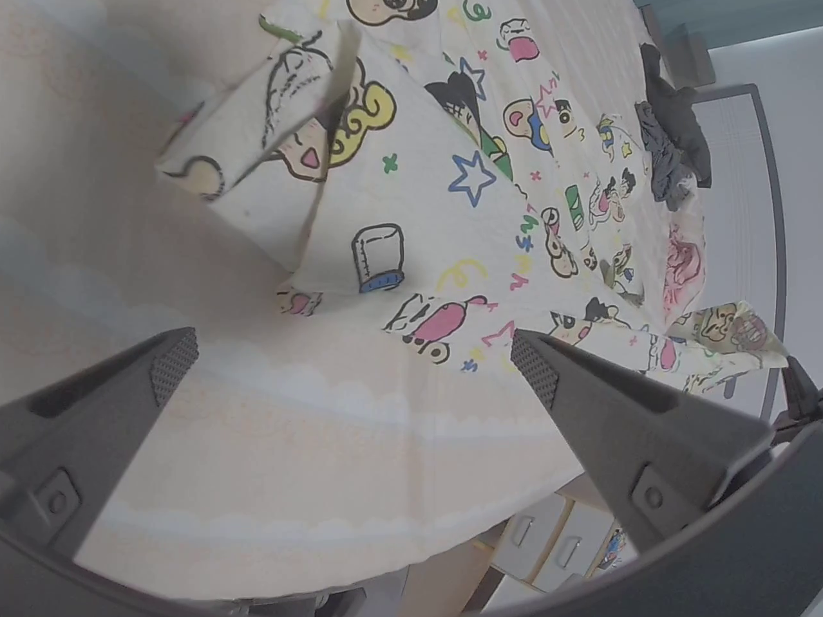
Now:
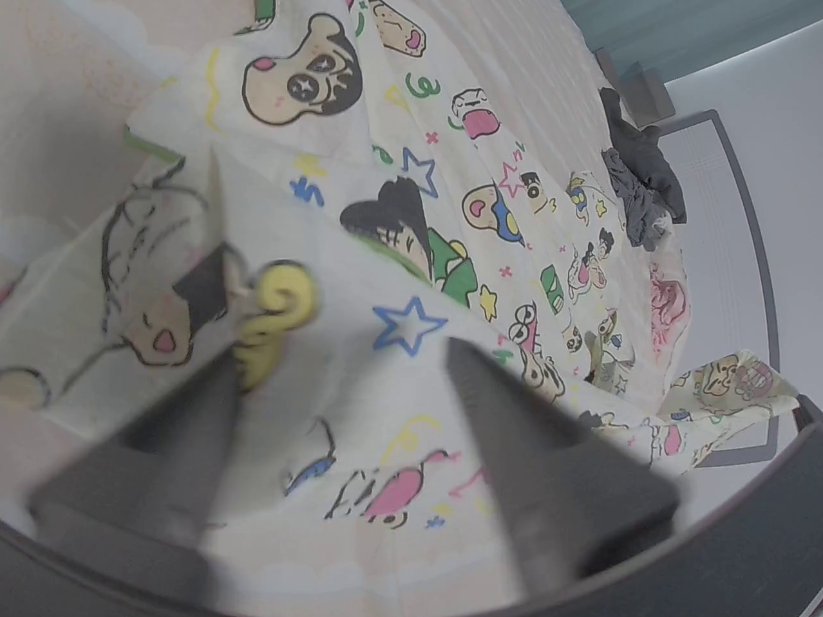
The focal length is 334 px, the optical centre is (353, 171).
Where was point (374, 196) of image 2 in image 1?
[445, 80]
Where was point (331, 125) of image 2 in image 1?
[414, 27]
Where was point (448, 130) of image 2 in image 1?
[496, 50]
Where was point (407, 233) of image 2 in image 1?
[467, 110]
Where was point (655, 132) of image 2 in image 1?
[691, 95]
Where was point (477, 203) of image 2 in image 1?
[516, 114]
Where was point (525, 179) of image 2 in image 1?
[558, 104]
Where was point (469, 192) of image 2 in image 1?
[510, 104]
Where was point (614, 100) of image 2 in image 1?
[654, 57]
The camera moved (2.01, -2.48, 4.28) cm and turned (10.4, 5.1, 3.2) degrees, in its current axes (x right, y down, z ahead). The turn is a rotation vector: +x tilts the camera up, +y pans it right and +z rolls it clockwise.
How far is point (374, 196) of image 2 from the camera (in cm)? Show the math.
Same point in image 1: (445, 80)
Lens distortion: small
With the camera's turn undone = (445, 80) rotated by (-10.4, -5.1, -3.2) degrees = (408, 140)
Disparity in y = 140 - 196 = -56 px
Pixels from centre = 140 - 171 = -31 px
Depth = (focal length * move down - pixels from centre * move ahead) / disparity = (334 * (-2.48) - (-31) * 4.28) / (-56) = (-828.32 - (-132.68)) / (-56) = -695.64 / (-56) = 12.4 cm
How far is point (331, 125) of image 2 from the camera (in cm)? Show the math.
Same point in image 1: (414, 27)
Lens distortion: too large to triangulate
Depth: about 11.9 cm
